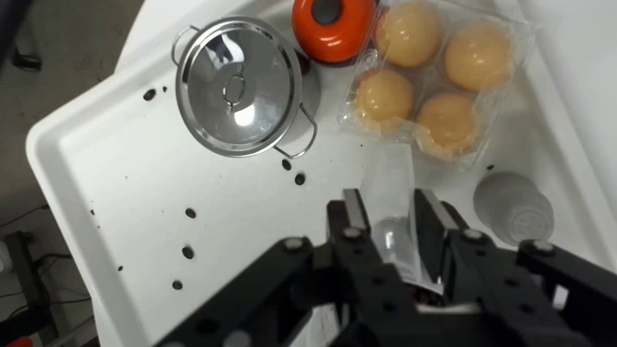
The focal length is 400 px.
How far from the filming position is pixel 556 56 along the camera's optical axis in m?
0.28

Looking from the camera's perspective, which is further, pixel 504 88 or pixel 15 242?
pixel 15 242

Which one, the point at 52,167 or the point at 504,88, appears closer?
the point at 504,88

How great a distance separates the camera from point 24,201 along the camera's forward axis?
1487mm

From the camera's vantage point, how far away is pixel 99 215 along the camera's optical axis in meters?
0.42

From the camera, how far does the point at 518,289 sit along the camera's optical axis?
96 mm

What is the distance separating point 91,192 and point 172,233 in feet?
0.34

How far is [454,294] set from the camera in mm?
122

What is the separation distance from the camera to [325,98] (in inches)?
13.08

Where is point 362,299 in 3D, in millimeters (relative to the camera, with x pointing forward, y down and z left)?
(93, 29, -13)

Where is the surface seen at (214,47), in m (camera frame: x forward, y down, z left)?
(0.282, -0.089, 0.066)

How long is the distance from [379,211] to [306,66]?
0.19 meters

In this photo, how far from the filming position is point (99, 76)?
52.78 inches

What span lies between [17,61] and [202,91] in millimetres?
1455

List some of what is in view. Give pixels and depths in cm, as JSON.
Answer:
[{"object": "grey shaker", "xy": [513, 208], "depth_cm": 24.0}, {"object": "white tray", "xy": [64, 157], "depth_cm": 41.9}, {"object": "lidded steel pot", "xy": [237, 86], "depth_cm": 28.1}, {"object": "egg carton", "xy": [426, 81], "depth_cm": 27.3}]

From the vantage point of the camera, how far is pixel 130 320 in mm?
419

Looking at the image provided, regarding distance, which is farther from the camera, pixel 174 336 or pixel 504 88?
pixel 504 88

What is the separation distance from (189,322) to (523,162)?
0.28 metres
